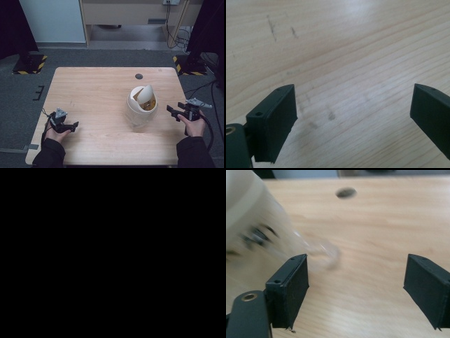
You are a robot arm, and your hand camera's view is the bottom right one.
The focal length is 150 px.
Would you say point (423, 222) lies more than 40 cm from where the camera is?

No.

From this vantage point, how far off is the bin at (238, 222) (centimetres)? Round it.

~11 cm.

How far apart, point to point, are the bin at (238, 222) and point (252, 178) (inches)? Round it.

~2 in.

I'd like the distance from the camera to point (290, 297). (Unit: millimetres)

~73 mm.

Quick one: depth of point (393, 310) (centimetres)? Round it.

~17 cm.

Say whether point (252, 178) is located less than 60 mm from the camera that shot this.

No.

